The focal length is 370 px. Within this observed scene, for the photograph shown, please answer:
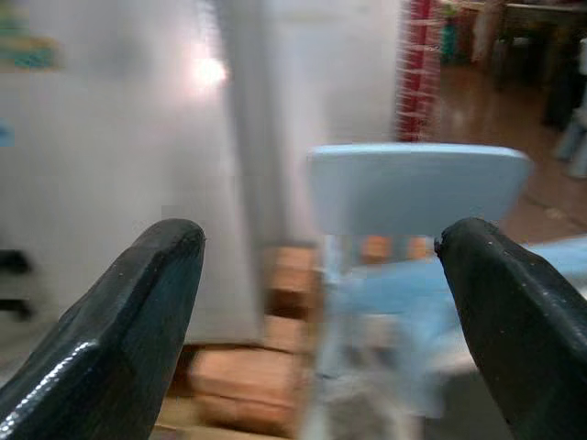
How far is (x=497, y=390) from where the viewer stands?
7.5 centimetres

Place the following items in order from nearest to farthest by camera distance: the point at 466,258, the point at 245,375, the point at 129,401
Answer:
the point at 129,401 → the point at 466,258 → the point at 245,375

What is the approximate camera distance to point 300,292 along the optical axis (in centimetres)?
96.6

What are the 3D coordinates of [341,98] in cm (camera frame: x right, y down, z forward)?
(12.3, -30.1, 92.6)

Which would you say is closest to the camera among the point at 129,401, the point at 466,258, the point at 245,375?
the point at 129,401

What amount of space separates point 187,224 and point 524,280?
0.08 meters

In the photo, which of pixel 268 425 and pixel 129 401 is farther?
pixel 268 425

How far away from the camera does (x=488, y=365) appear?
0.254ft

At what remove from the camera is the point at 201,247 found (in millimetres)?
99

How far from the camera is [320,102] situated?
36.93 inches

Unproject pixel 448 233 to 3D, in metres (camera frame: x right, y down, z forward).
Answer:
(0.043, 0.005, 0.101)

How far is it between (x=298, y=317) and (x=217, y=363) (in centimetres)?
26.0

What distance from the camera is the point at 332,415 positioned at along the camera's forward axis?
873mm

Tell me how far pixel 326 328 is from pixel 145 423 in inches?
35.22

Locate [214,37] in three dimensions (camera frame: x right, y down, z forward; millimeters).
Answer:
(-109, -248, 500)

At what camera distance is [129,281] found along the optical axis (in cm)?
6.7

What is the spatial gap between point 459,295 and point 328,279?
30.55 inches

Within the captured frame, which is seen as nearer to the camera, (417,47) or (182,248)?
(182,248)

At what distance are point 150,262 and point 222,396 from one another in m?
0.85

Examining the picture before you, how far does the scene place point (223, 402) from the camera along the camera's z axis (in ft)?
2.70

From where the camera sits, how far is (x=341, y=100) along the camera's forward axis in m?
0.93

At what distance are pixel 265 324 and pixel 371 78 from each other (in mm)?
653
